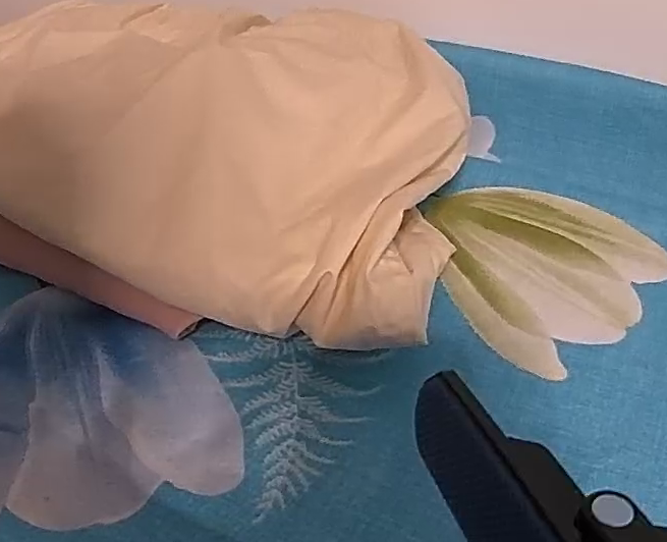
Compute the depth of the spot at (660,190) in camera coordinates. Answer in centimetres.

32.5cm

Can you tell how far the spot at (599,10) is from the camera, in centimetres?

31.4cm

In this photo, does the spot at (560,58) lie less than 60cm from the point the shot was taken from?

yes

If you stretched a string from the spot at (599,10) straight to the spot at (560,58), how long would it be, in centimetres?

3.8cm

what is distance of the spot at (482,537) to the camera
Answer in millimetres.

93mm

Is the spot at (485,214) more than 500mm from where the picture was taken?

no

